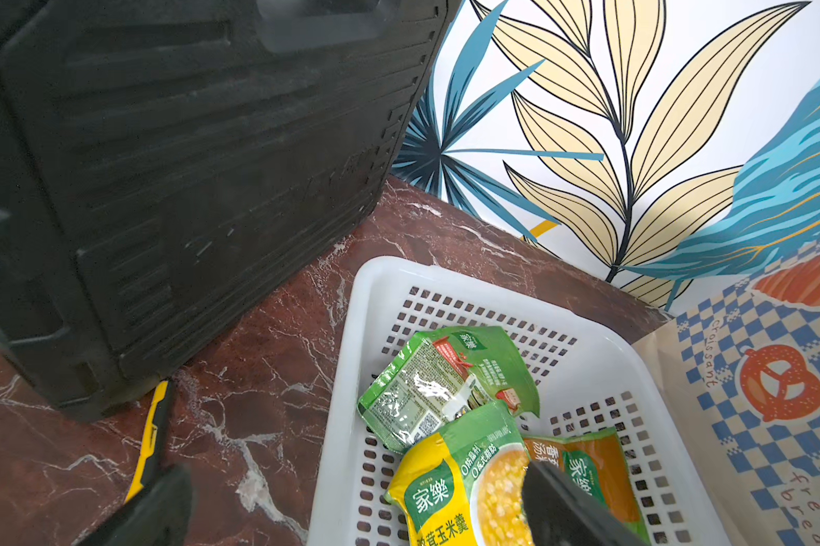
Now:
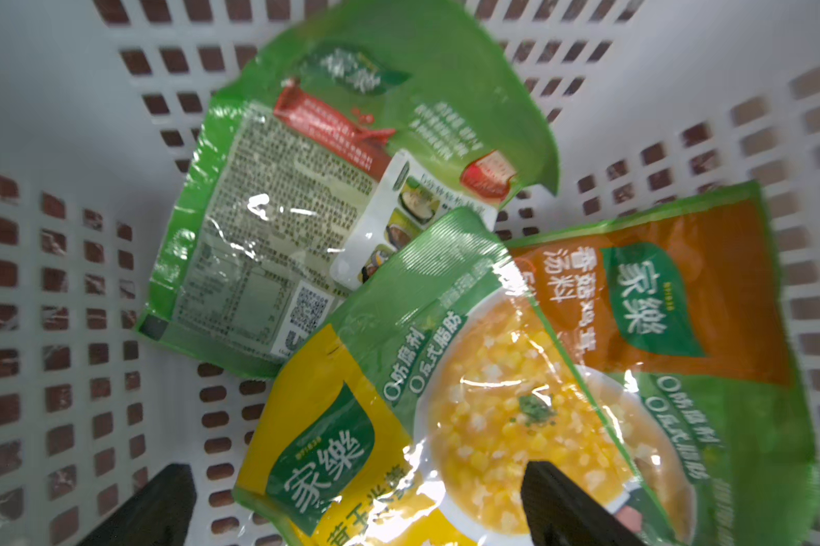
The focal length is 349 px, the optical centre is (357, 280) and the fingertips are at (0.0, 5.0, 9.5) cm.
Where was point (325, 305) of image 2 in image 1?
[437, 424]
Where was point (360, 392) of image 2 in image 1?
[451, 464]
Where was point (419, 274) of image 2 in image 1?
[479, 422]
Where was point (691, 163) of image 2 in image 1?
[594, 418]
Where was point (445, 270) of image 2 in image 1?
[490, 425]
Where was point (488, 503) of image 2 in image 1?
out of view
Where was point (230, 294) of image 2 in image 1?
[398, 405]
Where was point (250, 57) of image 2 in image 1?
[435, 326]
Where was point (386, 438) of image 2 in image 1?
[458, 494]
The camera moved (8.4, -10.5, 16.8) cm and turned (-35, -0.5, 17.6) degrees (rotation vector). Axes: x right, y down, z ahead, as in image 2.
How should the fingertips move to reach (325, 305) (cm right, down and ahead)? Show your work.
Match in image 1: (437, 424)
Lens distortion: small, but non-square pixels can throw off triangulation
Depth by eye ≈ 12.9 cm
Right of the camera = (x - centre x) · depth / focal length = (325 - 357) · 12.9 / 349 = -1.2 cm
Down from the camera = (y - centre y) · depth / focal length = (305 - 280) · 12.9 / 349 = 0.9 cm
Offset = (right, down, depth) - fingertips = (-1.2, 0.9, 12.9) - (0.0, 5.0, 9.5) = (-1.2, -4.1, 3.4) cm
Is that point where the fingertips would close? no
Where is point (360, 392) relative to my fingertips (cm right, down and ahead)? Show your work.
Match in image 1: (451, 464)
Lens distortion: small, but non-square pixels can throw off triangulation
Depth by eye ≈ 12.1 cm
Right of the camera ≈ 0.1 cm
Down from the camera ≈ 3.6 cm
Offset = (right, down, depth) - fingertips = (0.1, 3.6, 12.1) - (0.0, 5.0, 9.5) = (0.1, -1.4, 2.6) cm
Is that point where the fingertips would close? no
